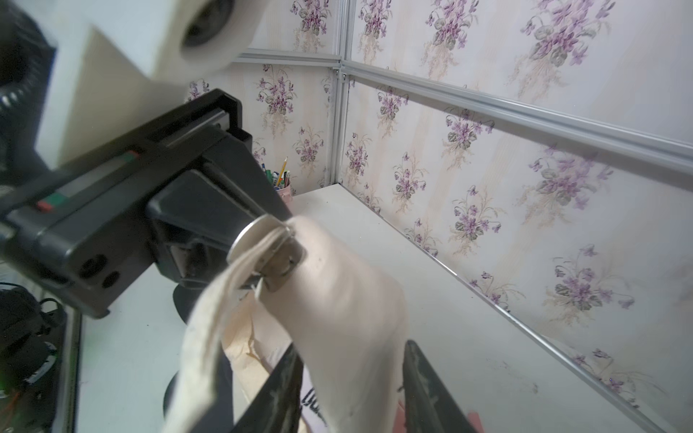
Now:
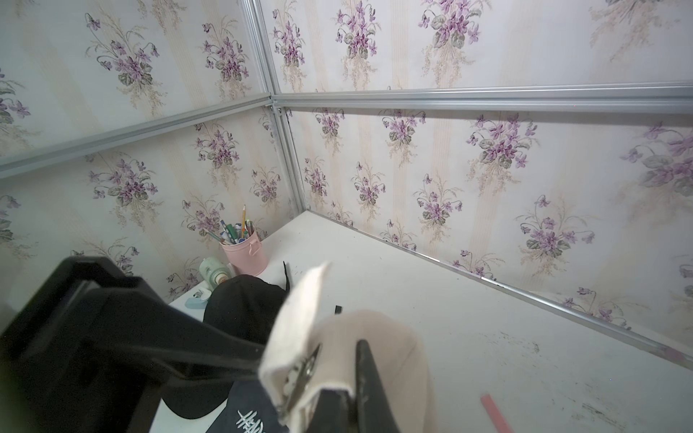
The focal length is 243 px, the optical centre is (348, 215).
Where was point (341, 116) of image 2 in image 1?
[404, 101]
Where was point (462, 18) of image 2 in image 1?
[572, 36]
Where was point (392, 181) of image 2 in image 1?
[434, 182]
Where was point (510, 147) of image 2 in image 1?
[574, 185]
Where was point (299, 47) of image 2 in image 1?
[385, 18]
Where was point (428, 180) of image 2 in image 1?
[473, 191]
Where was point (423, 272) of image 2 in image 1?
[438, 280]
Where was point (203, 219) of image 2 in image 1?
hidden
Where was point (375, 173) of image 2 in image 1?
[419, 168]
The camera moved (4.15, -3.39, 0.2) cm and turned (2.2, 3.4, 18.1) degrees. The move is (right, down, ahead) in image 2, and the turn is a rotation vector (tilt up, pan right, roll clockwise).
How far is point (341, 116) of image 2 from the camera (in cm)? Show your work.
Same point in image 1: (404, 101)
Lens distortion: small, but non-square pixels can throw off triangulation
Depth by eye ~ 68.3 cm
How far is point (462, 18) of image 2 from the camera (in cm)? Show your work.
Same point in image 1: (572, 36)
Lens distortion: small, but non-square pixels can throw off triangulation
Depth by eye ~ 42.6 cm
